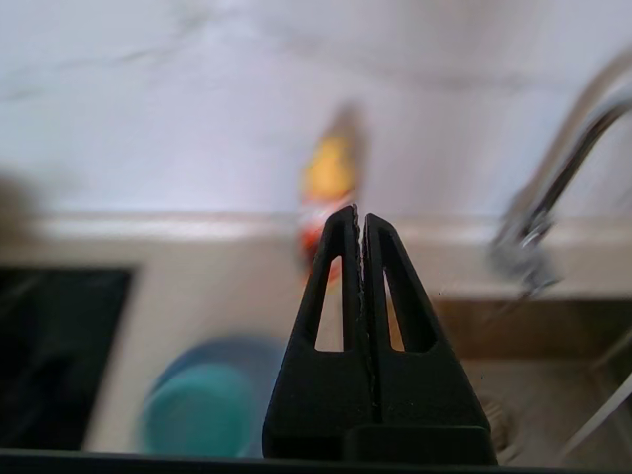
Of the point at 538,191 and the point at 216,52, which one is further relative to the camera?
the point at 538,191

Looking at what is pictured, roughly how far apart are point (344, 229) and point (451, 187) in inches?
20.12

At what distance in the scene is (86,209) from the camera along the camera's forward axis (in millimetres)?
634

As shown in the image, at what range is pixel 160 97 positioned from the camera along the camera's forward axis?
496mm

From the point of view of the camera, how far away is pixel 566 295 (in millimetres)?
630

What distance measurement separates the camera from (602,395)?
2.492 feet

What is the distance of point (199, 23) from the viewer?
43.5cm

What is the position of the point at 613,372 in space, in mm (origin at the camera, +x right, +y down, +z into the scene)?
(535, 243, 763)

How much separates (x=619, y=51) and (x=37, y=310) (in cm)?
77.7

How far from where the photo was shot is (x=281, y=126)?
528 millimetres

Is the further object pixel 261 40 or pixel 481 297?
pixel 481 297

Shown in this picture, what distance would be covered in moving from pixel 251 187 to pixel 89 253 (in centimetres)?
27.3

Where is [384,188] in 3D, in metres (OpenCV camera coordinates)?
(0.096, -0.068, 0.601)

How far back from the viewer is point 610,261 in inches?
26.28

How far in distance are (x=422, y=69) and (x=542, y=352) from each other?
55.1cm

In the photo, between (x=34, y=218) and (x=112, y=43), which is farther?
(x=34, y=218)

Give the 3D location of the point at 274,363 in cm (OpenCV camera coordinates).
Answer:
(-5.2, 15.5, 52.6)

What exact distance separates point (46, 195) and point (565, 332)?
84.6 centimetres

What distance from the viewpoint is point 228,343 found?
1.751 ft

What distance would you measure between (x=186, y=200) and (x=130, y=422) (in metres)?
0.300

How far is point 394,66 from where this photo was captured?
472mm
